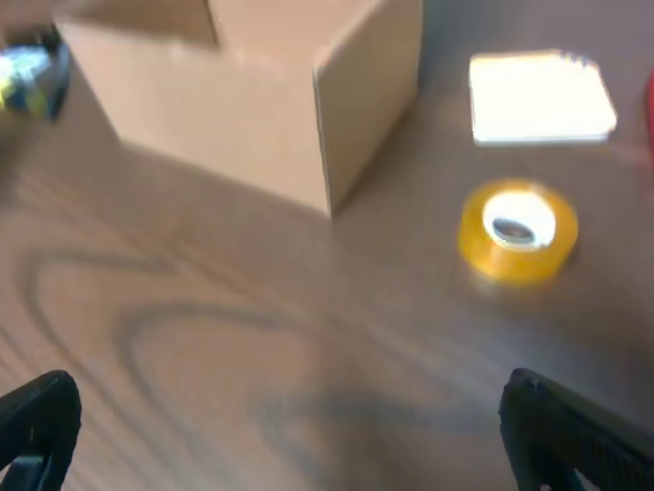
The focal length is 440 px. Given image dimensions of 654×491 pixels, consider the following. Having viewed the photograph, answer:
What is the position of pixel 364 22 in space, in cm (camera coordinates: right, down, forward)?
(1.8, -11.1, 22.1)

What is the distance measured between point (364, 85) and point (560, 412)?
0.206 metres

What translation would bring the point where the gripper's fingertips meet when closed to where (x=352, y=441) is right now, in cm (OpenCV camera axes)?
(2.0, 5.2, 10.4)

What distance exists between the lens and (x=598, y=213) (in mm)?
260

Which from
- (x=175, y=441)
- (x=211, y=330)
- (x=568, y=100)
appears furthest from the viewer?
(x=568, y=100)

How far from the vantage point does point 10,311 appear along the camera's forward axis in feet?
0.828

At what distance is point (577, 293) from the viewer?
9.13 inches

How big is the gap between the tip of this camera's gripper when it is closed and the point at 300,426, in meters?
0.119

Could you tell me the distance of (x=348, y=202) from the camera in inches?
11.03

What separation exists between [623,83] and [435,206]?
17.1cm

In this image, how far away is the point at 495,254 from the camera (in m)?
0.233

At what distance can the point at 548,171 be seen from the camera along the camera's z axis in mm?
282

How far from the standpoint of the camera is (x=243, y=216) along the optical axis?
0.281 metres

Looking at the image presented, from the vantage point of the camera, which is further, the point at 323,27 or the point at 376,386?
the point at 323,27

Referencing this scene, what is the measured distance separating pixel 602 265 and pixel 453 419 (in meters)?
0.116

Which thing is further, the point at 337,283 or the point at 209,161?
the point at 209,161

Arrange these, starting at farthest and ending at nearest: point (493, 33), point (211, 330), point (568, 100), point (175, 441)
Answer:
point (493, 33)
point (568, 100)
point (211, 330)
point (175, 441)

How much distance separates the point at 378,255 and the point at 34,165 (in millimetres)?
282

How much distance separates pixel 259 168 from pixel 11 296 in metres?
0.176

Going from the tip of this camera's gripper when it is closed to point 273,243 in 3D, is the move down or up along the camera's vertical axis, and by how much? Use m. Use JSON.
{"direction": "up", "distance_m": 0.036}

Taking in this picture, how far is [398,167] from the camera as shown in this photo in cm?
29.5

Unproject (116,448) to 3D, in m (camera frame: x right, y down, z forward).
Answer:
(-0.101, 0.097, 0.202)

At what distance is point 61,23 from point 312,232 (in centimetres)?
20.1

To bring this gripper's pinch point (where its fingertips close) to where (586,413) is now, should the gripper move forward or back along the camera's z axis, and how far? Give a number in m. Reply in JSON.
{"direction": "back", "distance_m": 0.017}

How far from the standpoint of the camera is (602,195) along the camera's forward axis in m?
0.267

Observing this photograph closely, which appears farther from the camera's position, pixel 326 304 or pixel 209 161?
pixel 209 161

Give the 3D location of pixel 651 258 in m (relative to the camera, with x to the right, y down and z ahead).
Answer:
(0.164, 0.007, 0.241)
